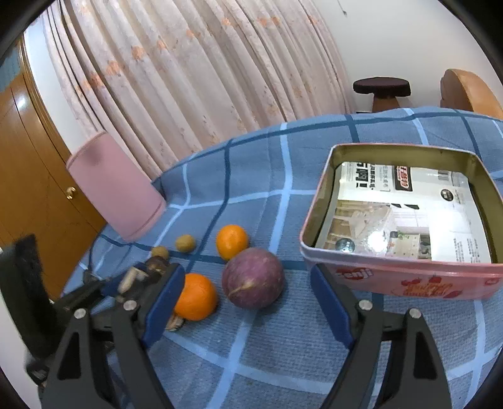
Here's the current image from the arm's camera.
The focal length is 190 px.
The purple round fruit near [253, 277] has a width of 2.0 inches.
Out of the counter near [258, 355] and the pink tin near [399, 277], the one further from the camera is the counter.
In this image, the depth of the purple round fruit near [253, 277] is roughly 5.2 inches.
